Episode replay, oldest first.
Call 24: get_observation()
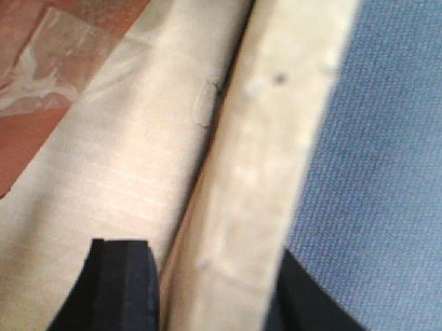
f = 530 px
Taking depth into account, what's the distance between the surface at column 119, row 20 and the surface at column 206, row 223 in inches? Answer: 6.7 in.
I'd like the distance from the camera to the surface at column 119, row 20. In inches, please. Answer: 8.6 in.
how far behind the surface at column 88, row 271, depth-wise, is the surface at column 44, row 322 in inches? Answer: 6.1 in.
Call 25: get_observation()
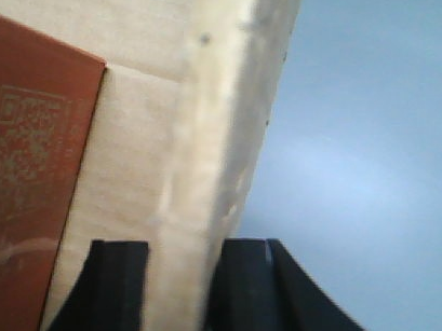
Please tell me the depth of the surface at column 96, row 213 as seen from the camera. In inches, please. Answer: 10.1 in.
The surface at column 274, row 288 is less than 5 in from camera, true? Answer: Yes.
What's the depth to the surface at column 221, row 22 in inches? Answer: 3.2 in.
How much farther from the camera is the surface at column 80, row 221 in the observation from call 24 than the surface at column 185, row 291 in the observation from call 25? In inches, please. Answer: 6.3 in.
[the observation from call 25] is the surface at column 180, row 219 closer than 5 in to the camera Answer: Yes.
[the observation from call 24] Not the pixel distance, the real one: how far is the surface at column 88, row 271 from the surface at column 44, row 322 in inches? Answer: 6.9 in.
